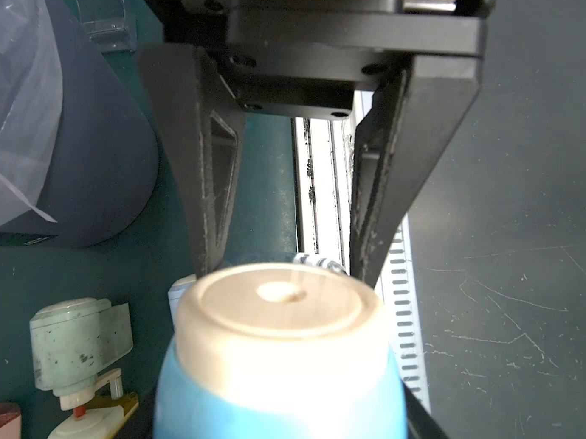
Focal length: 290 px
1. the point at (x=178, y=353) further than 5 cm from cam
Yes
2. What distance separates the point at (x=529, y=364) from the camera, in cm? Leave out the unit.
34.3
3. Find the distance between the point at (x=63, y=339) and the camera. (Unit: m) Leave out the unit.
0.231
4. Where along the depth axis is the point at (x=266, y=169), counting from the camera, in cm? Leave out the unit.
35.5
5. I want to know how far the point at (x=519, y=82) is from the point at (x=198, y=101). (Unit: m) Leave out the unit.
0.470
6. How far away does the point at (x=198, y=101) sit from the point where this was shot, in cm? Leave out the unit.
8.4
